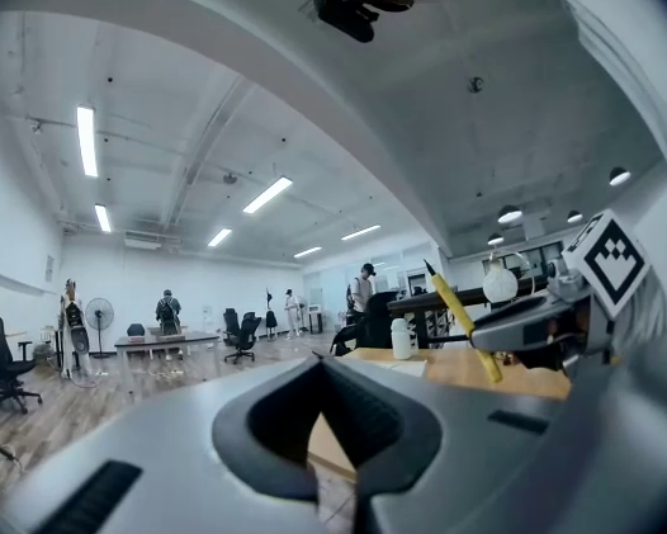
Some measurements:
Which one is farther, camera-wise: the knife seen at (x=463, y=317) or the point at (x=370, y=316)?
the point at (x=370, y=316)

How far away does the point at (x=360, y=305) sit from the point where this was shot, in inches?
roughly 124.9in

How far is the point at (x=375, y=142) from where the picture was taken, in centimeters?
roughly 135.1cm

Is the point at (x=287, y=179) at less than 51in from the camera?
no

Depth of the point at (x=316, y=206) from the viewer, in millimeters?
roughly 4801mm

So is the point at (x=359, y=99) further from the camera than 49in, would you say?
yes

